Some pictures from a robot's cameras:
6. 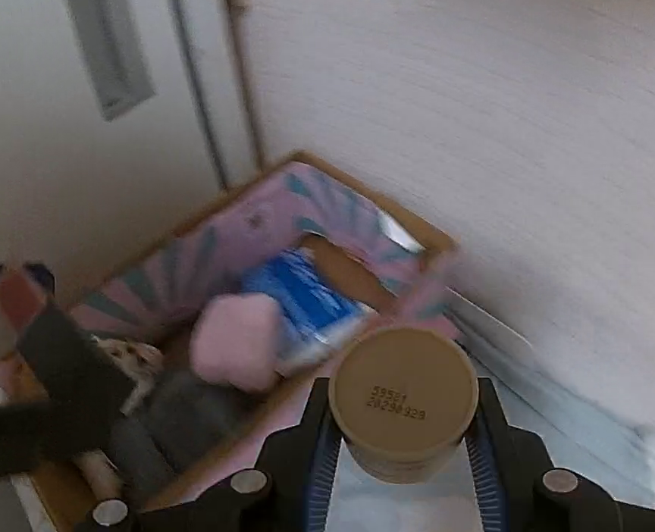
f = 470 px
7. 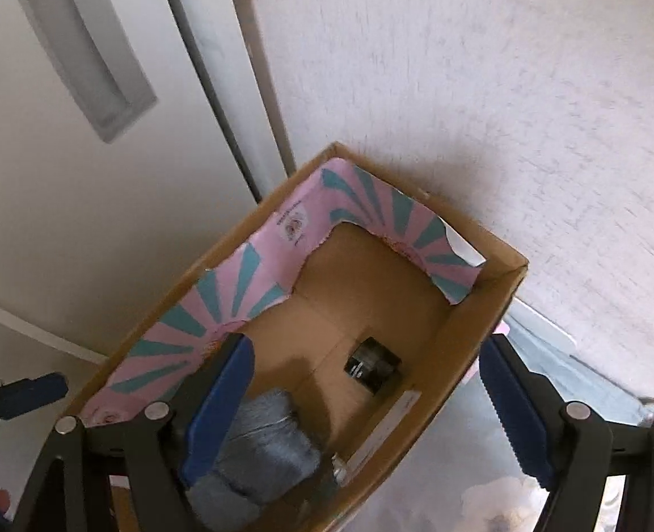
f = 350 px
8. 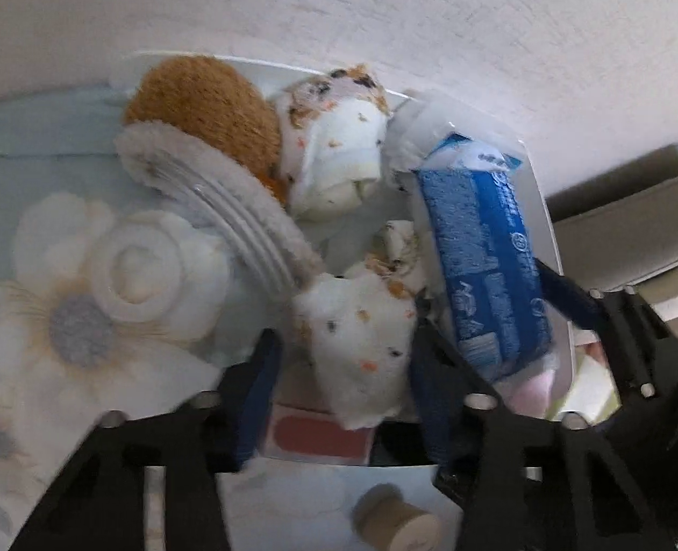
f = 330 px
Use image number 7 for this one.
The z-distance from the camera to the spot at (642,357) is 0.180 meters.
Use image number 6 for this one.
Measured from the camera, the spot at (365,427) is 0.097 meters away.
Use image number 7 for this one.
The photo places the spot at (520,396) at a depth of 0.075 meters.
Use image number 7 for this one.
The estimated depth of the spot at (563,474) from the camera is 0.048 meters.
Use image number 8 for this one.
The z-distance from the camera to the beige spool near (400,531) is 0.171 meters.
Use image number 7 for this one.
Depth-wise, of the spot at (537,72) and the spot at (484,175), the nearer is the spot at (537,72).
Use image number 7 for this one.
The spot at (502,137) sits 0.153 meters from the camera.
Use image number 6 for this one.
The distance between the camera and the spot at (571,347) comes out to 0.289 meters.
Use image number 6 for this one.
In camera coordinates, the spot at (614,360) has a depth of 0.264 meters.
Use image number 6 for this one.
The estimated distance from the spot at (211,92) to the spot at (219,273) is 0.151 meters.
